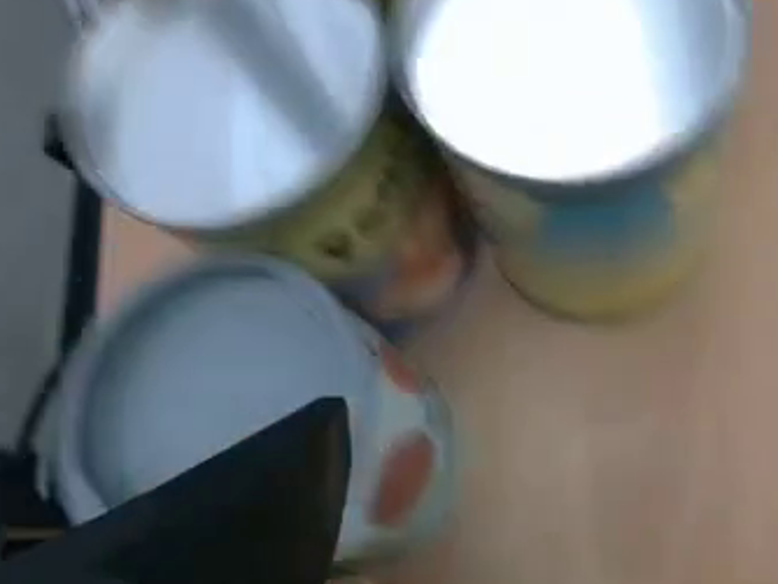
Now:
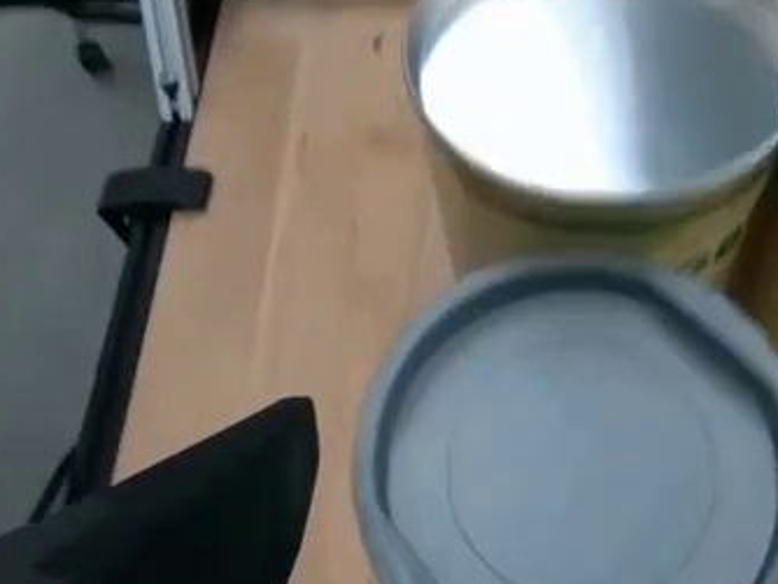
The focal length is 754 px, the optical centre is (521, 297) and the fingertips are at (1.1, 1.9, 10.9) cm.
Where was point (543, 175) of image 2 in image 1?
[182, 209]
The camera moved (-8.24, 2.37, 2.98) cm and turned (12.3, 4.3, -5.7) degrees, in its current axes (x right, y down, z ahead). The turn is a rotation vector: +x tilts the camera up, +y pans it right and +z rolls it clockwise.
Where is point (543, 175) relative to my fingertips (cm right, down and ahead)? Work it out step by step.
Match in image 1: (182, 209)
Lens distortion: small
Without the rotation = (182, 209) rotated by (-12.3, -4.3, 5.7) degrees = (117, 334)
Parallax in x = 117 - 543 = -426 px
Pixels from centre = 117 - 521 = -404 px
Depth = (focal length · move right - pixels from centre · move ahead) / parallax = (754 · (-8.24) - (-404) · 2.98) / (-426) = (-6212.96 - (-1203.92)) / (-426) = -5009.04 / (-426) = 11.8 cm
Right of the camera = (x - centre x) · depth / focal length = (543 - 521) · 11.8 / 754 = 0.3 cm
Down from the camera = (y - centre y) · depth / focal length = (175 - 297) · 11.8 / 754 = -1.9 cm
From the fingertips = (right, down, depth) - fingertips = (0.3, -1.9, 11.8) - (1.1, 1.9, 10.9) = (-0.8, -3.8, 0.9) cm
Is that point where the fingertips would close? no
